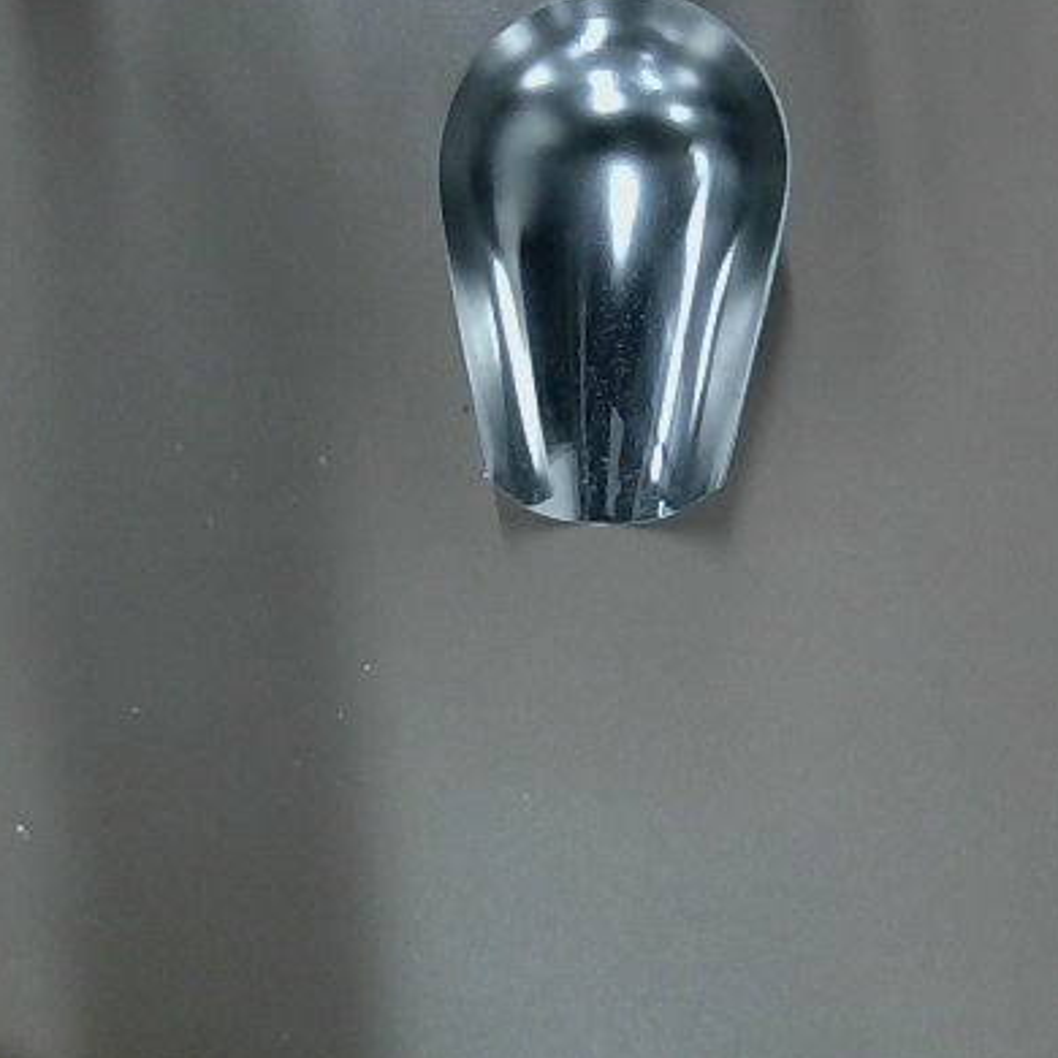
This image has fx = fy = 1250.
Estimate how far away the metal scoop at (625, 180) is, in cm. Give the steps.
Physical size ≈ 9.5 cm
Opposite edges: (438, 180), (788, 180)
Apparent size = 788 - 438 = 350 px
Distance from the camera = focal length · physical size / apparent size = 1250 · 9.5 / 350 = 33.9 cm
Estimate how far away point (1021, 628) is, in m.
0.38
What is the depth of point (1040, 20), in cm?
38.0
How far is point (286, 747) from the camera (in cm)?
37.5
